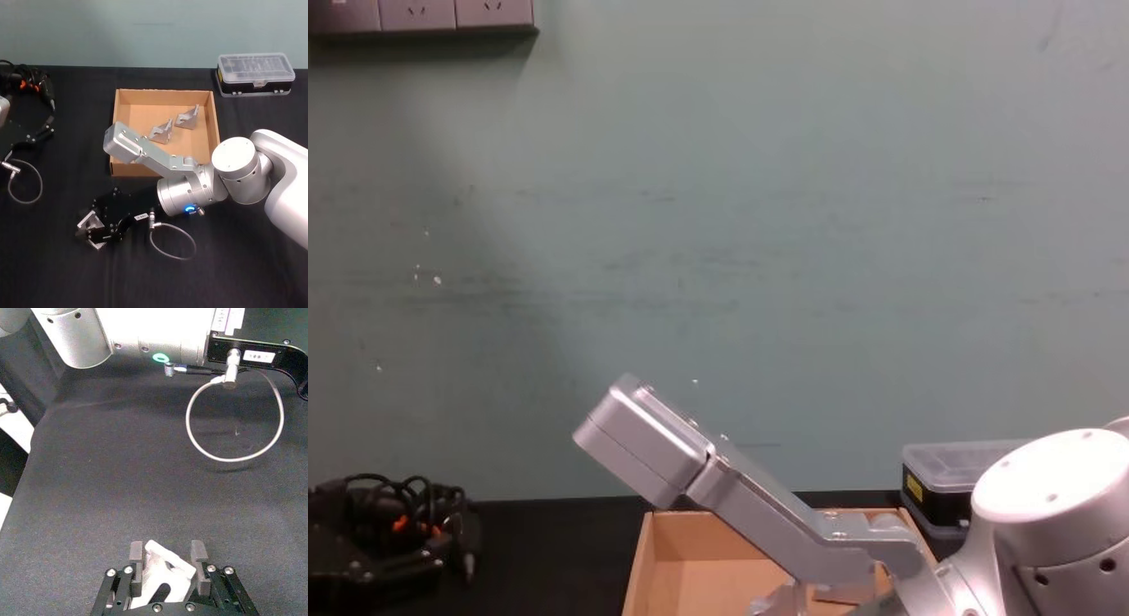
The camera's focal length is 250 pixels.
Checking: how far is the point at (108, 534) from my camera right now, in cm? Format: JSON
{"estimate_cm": 21.3}
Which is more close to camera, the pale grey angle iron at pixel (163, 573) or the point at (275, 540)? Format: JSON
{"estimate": "pale grey angle iron at pixel (163, 573)"}
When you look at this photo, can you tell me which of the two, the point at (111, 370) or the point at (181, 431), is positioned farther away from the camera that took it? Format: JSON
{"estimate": "point at (111, 370)"}
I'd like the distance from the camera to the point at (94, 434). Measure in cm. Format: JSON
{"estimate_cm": 29.6}
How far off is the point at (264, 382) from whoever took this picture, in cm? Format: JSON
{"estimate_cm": 33.1}
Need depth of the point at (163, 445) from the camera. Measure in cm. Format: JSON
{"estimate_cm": 27.5}
